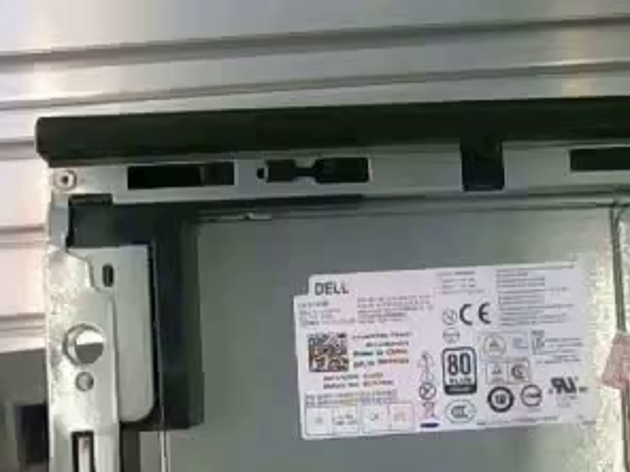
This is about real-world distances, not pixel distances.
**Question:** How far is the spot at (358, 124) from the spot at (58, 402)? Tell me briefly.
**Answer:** roughly 0.101 m

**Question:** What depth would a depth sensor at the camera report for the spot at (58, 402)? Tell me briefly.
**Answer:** 0.199 m from the camera.

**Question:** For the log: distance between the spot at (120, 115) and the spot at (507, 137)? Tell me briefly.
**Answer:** roughly 0.097 m

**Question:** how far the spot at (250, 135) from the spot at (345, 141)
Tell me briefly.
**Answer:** Around 0.024 m, point to point.

